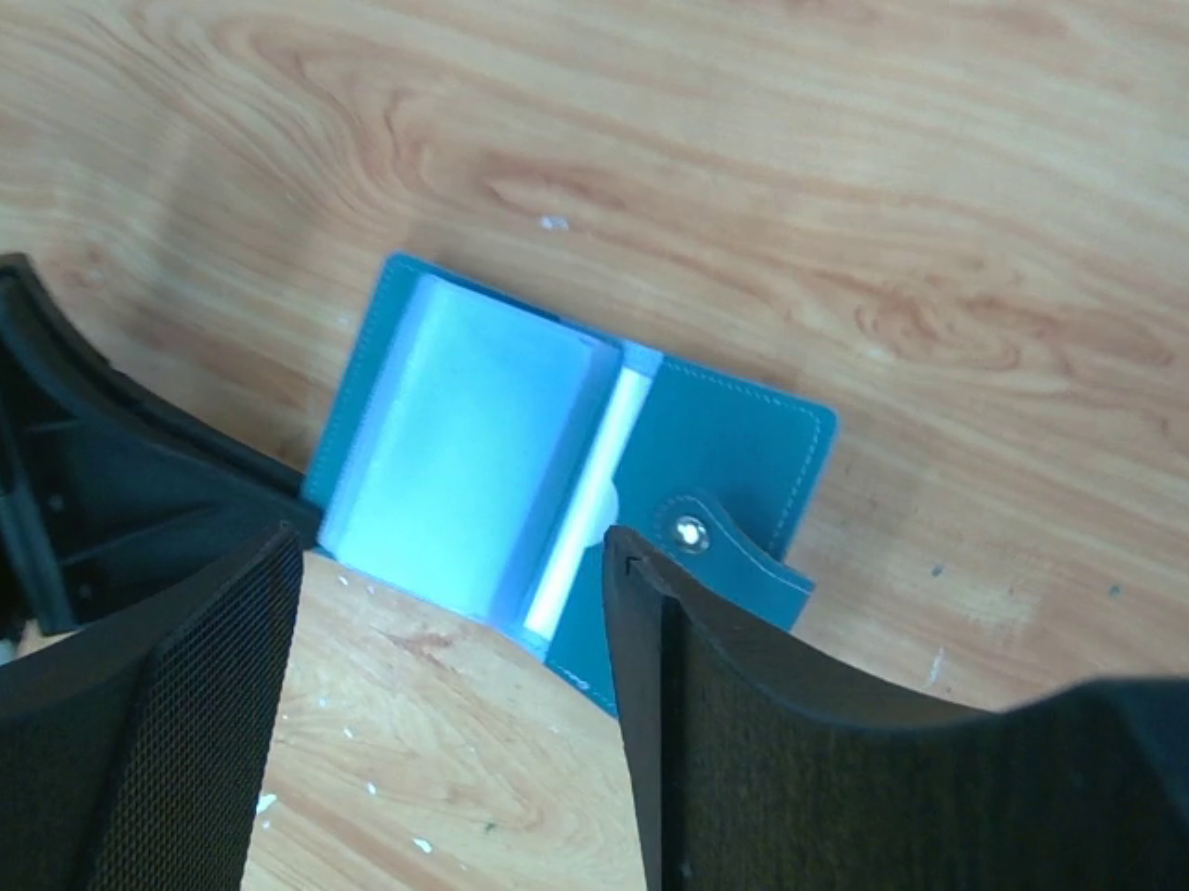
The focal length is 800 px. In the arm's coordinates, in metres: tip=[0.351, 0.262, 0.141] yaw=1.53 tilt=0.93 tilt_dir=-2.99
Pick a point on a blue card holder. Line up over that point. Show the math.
Blue card holder: pixel (526, 431)
Going straight down, the gripper lands at: (542, 517)
Offset right in the image ≈ -0.004 m
Offset up in the image ≈ 0.026 m
Image right, in the arm's axes = (cos(yaw), sin(yaw)) = (cos(1.53), sin(1.53)) = (0.041, 0.999)
Image up, in the arm's axes = (-sin(yaw), cos(yaw)) = (-0.999, 0.041)
Move = offset right × image right + offset up × image up = -0.004 × (0.041, 0.999) + 0.026 × (-0.999, 0.041) = (-0.026, -0.003) m
Target = tip + move = (0.351, 0.262) + (-0.026, -0.003) = (0.325, 0.259) m
Distance to move = √((-0.026)² + (-0.003)²) = 0.026 m
Lined up already (within 0.02 m)? 0.026 ≥ 0.02, so no
